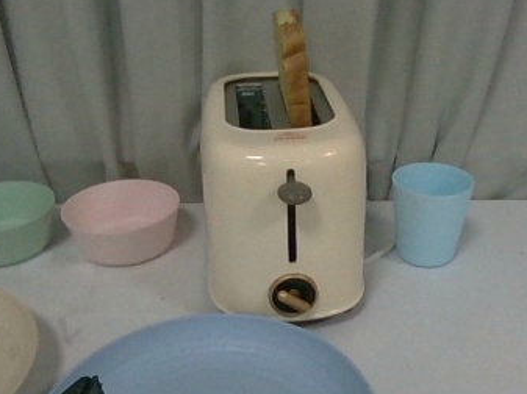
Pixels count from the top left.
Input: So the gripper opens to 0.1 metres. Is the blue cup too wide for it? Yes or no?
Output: no
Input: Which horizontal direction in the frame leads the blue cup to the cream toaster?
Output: left
